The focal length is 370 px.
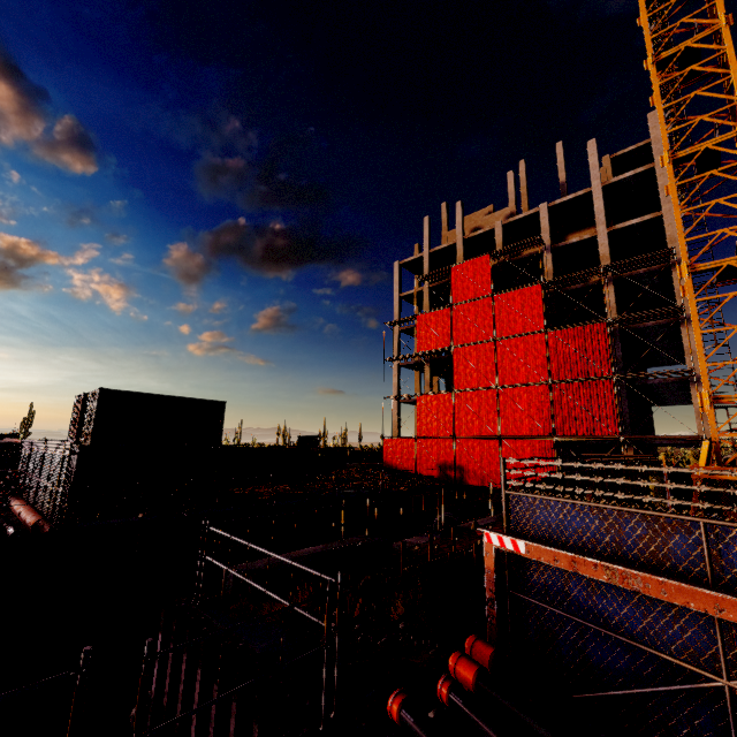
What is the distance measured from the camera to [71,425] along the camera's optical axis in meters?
20.0

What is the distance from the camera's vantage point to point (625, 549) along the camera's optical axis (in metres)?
3.43

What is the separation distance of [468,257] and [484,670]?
135ft

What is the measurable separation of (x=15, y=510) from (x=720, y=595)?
19.1 m

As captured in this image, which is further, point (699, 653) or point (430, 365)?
point (430, 365)

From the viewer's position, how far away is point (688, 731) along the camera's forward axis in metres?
2.92

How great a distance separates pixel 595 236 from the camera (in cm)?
2916

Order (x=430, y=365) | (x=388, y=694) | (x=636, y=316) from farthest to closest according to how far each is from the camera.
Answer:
(x=430, y=365) > (x=636, y=316) > (x=388, y=694)

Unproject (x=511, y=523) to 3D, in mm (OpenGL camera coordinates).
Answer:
(1777, -1919, -4566)

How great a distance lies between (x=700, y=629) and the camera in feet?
9.62

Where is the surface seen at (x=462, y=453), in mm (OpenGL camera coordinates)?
(7871, -7099, -30906)

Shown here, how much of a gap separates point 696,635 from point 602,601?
724 mm

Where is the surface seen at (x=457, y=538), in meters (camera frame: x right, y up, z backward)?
(2.82, -5.37, -11.66)

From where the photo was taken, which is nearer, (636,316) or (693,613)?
(693,613)

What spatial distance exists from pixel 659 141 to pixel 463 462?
28053 mm

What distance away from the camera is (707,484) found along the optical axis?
12.2 m

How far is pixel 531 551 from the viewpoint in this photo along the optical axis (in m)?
3.90

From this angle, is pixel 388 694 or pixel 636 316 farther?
pixel 636 316

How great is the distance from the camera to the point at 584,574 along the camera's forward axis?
3.41m

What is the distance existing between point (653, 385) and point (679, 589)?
94.5 feet

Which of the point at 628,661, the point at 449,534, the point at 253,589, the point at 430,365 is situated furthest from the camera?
the point at 430,365

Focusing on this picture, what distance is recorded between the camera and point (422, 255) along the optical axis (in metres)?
40.4

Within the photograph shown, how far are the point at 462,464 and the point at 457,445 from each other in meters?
1.64
